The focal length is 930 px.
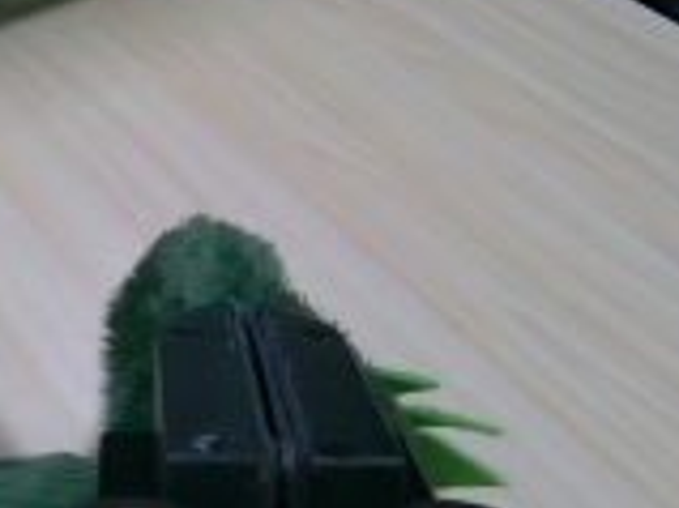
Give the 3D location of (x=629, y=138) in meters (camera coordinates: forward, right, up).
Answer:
(0.372, 0.103, 0.041)

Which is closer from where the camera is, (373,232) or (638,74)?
(373,232)

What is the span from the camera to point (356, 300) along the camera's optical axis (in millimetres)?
301

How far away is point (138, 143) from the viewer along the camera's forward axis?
0.34 meters

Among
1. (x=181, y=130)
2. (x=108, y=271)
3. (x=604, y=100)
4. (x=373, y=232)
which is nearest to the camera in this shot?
(x=108, y=271)

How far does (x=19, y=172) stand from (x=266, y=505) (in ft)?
0.87

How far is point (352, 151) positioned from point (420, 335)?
0.08 m

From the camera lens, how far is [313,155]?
0.34 metres

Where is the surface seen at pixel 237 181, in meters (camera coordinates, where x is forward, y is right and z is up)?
(0.329, -0.037, 0.025)

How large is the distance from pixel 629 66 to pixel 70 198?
22.9cm

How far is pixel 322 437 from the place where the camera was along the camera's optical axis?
3.26 inches

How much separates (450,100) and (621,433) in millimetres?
148

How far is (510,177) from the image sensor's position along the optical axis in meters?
0.35

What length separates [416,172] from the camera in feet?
1.13

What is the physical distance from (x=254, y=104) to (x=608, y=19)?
16.1 cm

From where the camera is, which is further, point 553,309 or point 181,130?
point 181,130

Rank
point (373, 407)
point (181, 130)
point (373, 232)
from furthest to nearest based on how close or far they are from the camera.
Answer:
point (181, 130), point (373, 232), point (373, 407)

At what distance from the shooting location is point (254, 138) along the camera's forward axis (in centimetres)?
34.5

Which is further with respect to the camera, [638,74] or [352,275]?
[638,74]

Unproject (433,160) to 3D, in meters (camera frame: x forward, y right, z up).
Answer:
(0.350, 0.031, 0.033)

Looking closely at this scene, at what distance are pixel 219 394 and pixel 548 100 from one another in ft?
1.03

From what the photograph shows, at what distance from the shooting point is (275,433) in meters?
0.09

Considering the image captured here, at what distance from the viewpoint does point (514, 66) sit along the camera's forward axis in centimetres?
39.4
